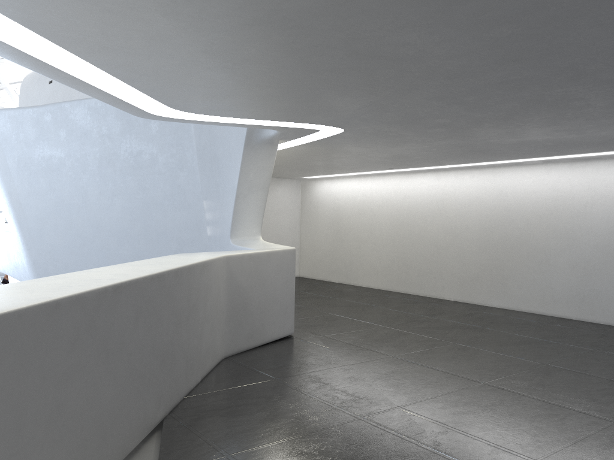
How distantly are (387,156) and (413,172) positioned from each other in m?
3.80

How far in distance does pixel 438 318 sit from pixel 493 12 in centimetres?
938

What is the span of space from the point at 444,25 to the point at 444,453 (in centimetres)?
398

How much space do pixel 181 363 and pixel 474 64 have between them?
4.81 meters

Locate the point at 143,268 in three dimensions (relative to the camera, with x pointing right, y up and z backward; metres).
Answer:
(-1.89, -0.44, -6.14)

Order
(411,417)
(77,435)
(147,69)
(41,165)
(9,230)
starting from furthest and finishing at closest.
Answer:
(9,230) > (41,165) > (411,417) > (147,69) > (77,435)

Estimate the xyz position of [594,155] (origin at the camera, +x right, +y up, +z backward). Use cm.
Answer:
(644, 167, -1190)

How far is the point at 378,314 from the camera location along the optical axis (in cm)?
1291

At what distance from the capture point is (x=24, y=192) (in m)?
17.3

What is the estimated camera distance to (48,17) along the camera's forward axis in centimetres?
402

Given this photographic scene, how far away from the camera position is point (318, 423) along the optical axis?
19.4 ft

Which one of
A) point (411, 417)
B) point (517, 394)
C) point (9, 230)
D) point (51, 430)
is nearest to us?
point (51, 430)

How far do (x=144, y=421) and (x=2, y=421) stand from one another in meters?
2.33

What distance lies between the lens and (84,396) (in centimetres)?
423

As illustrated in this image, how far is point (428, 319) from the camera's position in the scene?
1241 cm

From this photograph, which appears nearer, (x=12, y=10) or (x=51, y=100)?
(x=12, y=10)

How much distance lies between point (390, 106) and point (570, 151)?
19.7 feet

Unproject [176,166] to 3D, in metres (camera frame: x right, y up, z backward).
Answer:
(-3.56, 1.74, -14.50)

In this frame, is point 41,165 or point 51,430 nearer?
point 51,430

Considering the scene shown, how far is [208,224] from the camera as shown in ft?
45.5

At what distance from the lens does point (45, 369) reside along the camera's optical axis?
12.1 ft

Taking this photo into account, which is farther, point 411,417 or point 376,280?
point 376,280

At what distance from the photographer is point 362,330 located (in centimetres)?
1104
